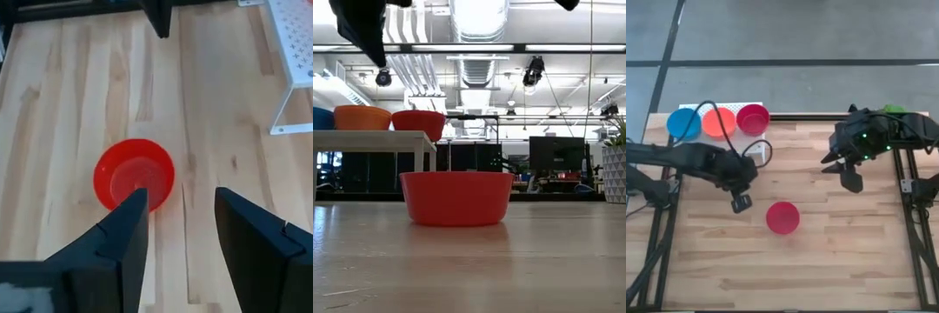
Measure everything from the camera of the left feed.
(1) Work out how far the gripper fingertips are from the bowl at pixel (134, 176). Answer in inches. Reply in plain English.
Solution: About 13.6 inches straight-line.
